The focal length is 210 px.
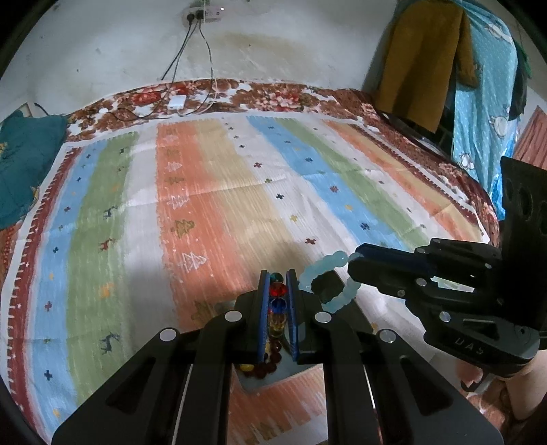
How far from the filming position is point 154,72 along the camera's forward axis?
660 millimetres

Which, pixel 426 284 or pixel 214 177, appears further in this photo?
pixel 214 177

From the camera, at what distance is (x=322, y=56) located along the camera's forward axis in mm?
912

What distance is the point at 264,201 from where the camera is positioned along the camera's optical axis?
0.399 metres

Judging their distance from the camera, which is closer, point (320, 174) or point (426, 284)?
point (426, 284)

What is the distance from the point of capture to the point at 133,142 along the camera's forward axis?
479 mm

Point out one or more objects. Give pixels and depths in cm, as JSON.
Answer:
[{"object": "box", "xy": [273, 380], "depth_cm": 19.0}]

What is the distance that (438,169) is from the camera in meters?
0.752

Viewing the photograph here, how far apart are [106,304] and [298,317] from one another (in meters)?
0.277

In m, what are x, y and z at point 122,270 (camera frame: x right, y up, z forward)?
(-0.225, -0.065, 0.241)

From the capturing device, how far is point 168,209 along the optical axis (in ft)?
1.120

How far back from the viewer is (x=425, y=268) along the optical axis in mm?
106

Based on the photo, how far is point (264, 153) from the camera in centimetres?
52.9

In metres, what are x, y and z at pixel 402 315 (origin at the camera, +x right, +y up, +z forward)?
(0.195, -0.138, 0.263)

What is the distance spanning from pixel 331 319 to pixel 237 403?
0.187m

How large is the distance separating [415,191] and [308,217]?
44.3 centimetres

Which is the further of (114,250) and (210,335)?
(114,250)

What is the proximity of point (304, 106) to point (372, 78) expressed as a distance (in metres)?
0.760
